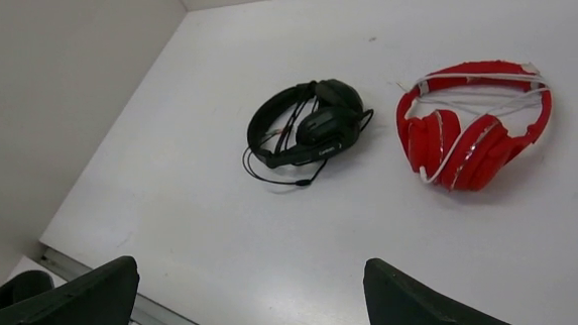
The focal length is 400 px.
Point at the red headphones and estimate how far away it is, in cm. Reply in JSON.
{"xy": [453, 157], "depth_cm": 43.6}
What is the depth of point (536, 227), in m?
0.43
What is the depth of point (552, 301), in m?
0.39
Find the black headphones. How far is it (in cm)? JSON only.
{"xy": [330, 129], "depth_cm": 54.3}
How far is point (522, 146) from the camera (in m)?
0.44
